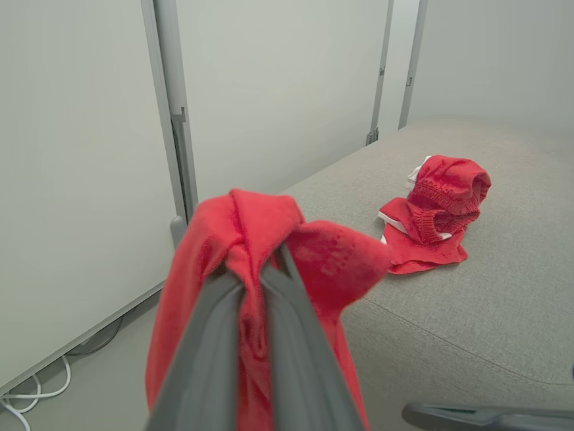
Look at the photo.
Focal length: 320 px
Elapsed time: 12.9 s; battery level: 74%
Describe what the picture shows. A gripper holds up a piece of red fabric near a grey surface where a crumpled red and white cloth item lies, with pale panels behind.
Give the depth of the spot at pixel (497,322) relative to the camera. Reply in plain English. Somewhere near 37.8cm.
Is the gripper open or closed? Closed
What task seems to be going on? Handling or sorting cloth items
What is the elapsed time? The elapsed time is 12.9 s.
Pixel (158,278) — depth? Reply in plain English. Roughly 79.8cm.
please estimate depth for pixel (411,84)
Reply in plain English. Somewhere near 135.7cm.
If I'm looking through this camera, how far away is pixel (323,114)? Reply in plain English. 117.5cm from the camera.
